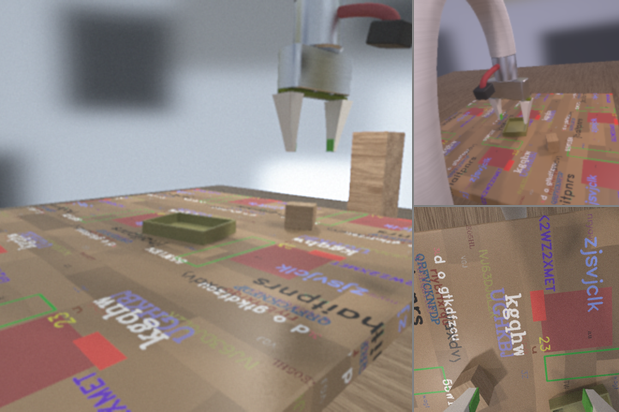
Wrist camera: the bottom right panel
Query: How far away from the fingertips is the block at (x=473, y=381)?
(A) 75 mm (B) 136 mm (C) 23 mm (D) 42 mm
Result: B
